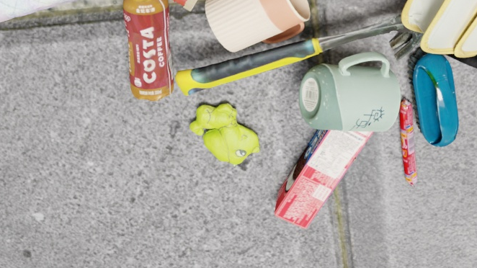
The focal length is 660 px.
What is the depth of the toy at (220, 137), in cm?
94.4
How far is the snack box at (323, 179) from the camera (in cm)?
94.2
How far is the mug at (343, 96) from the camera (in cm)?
82.1
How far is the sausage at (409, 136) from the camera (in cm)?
94.3
